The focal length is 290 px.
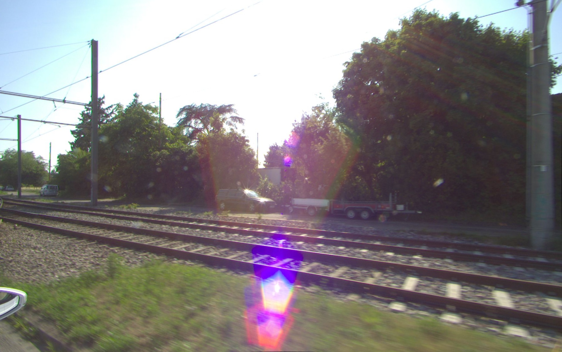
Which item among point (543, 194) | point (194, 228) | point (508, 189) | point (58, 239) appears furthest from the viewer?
point (508, 189)

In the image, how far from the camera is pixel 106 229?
11.0 meters

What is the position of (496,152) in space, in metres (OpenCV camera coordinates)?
(10.79, -1.37, 14.37)

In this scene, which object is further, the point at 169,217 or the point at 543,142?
the point at 169,217

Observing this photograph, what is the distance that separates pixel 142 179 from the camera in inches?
1144

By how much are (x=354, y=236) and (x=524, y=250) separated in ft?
14.6

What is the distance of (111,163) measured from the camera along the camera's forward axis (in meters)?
29.8

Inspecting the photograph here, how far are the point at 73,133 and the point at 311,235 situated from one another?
247 ft

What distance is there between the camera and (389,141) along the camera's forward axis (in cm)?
1396

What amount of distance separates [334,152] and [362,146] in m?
1.60

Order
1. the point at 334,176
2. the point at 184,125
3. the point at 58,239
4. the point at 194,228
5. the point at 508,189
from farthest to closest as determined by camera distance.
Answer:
1. the point at 184,125
2. the point at 334,176
3. the point at 508,189
4. the point at 194,228
5. the point at 58,239

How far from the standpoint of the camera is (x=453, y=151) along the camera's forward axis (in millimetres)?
14254

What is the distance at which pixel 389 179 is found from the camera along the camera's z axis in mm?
17394

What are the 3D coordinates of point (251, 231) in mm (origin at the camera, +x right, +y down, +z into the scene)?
(-1035, 1656, 9906)

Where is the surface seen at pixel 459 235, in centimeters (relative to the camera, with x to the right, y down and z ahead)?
(569, 166, 918)

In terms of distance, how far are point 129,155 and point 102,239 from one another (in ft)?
74.9

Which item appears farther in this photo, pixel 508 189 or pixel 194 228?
pixel 508 189

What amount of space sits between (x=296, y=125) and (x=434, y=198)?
1157 centimetres

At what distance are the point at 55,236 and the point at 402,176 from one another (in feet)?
48.9

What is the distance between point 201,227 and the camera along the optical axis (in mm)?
11247

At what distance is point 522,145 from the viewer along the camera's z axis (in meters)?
13.2

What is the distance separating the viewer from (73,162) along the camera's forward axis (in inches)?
1670

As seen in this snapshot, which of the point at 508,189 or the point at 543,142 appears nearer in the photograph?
the point at 543,142
